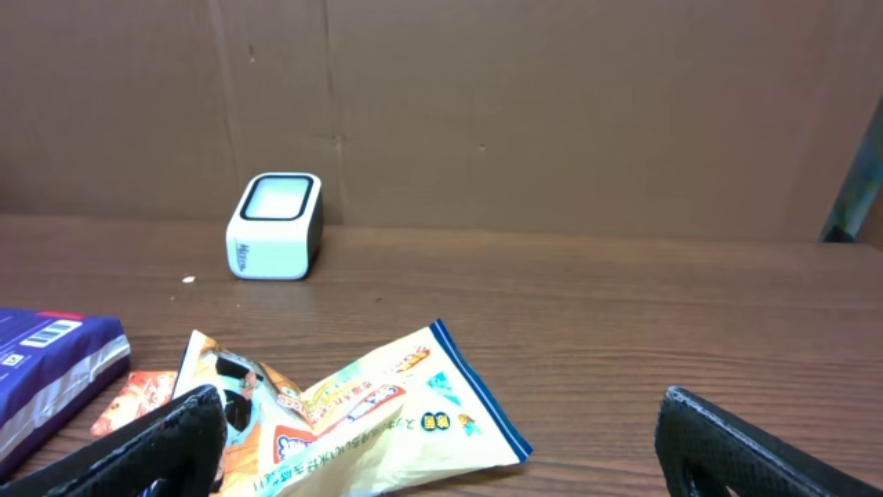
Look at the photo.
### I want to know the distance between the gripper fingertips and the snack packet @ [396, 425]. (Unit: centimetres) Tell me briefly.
Estimated at 19.0 centimeters.

